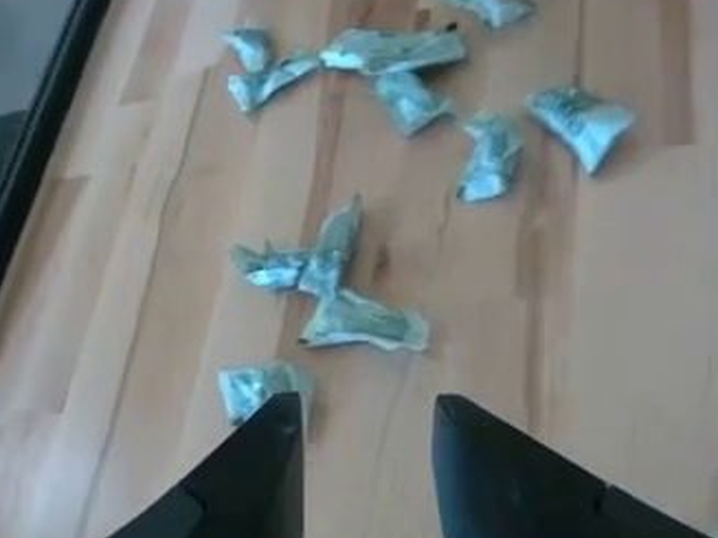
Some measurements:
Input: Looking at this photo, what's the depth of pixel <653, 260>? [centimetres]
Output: 27.2 cm from the camera.
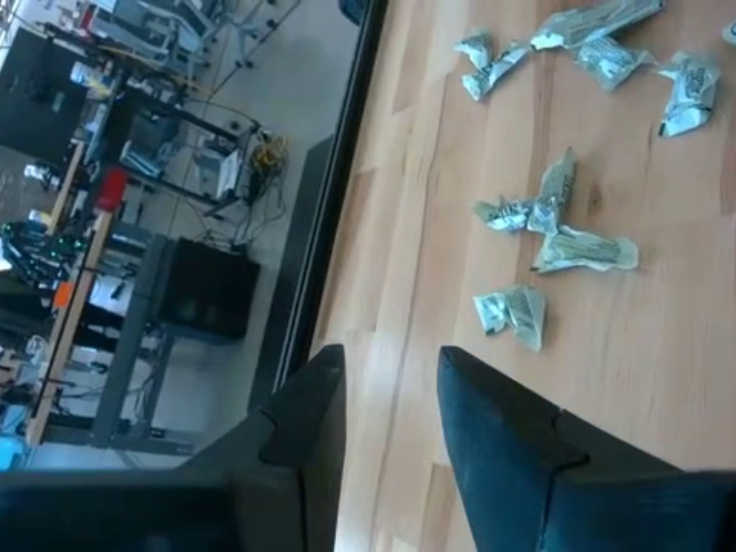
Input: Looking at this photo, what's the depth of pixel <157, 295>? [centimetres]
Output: 257.5 cm from the camera.
